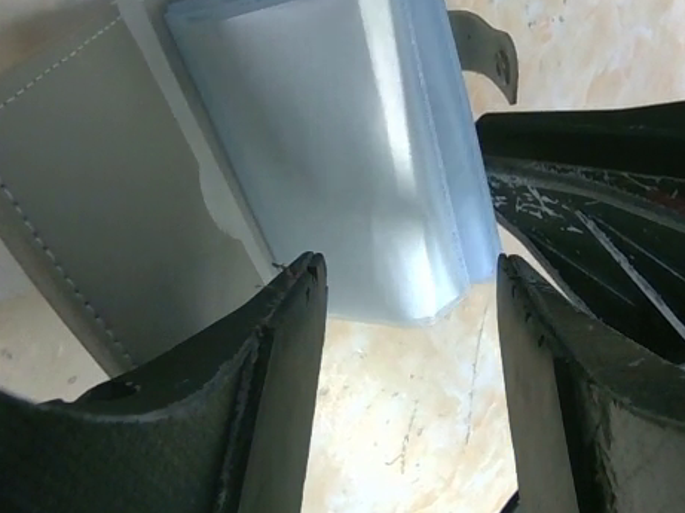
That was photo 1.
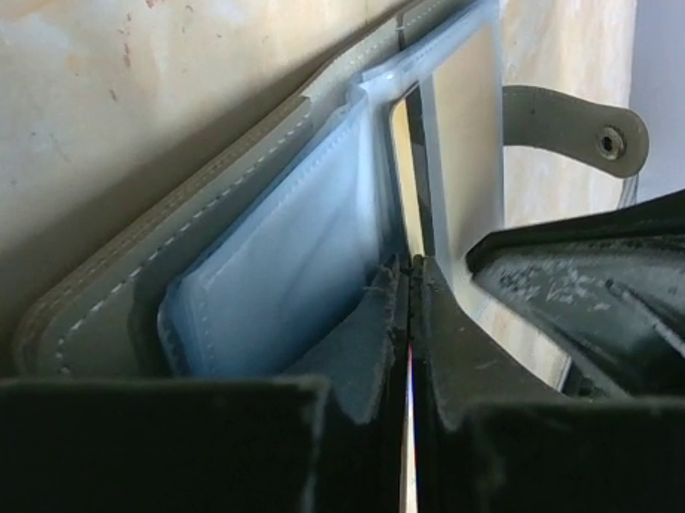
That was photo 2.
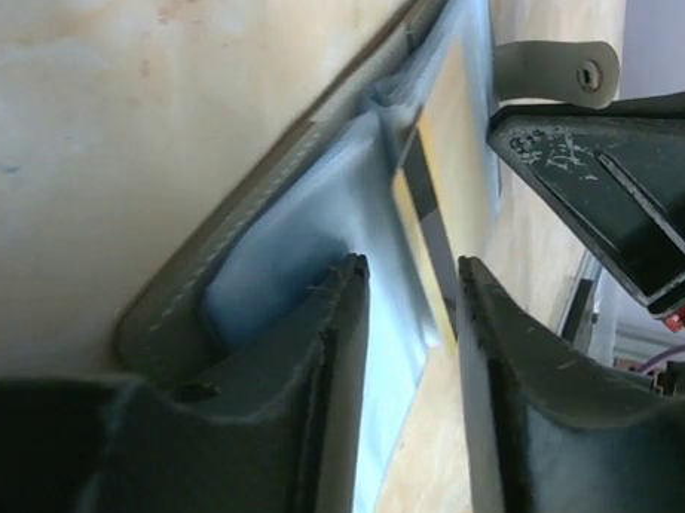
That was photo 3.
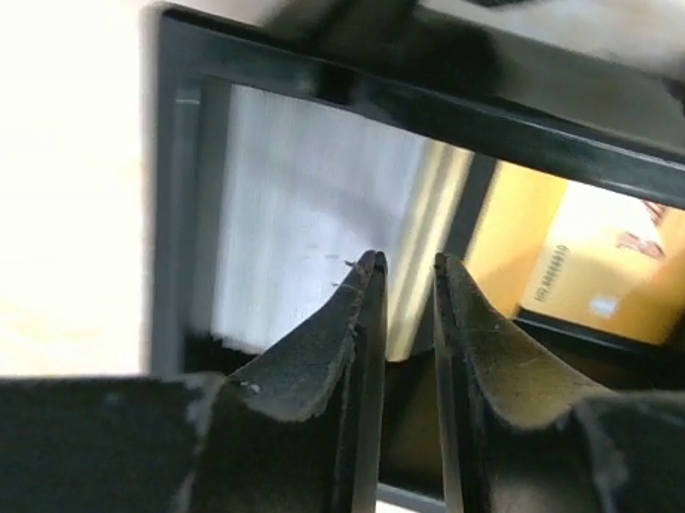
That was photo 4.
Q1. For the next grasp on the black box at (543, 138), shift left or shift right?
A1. right

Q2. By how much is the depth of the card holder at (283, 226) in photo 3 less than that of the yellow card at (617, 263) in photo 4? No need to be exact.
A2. 9 cm

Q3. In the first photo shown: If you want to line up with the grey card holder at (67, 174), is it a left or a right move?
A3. left

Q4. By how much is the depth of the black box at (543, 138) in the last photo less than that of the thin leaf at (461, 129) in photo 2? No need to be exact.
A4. 5 cm

